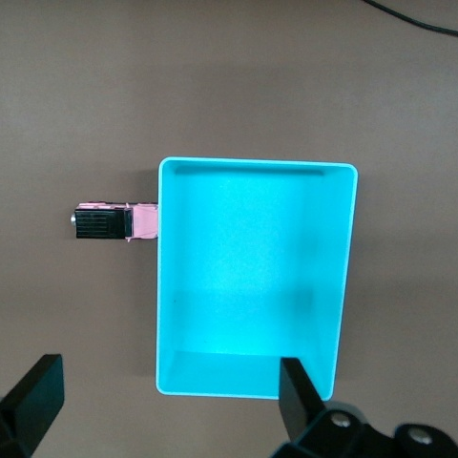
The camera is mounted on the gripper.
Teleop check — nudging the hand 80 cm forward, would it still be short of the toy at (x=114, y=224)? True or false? false
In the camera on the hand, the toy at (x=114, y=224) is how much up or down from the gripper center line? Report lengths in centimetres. up 2.6 cm
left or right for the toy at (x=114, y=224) left
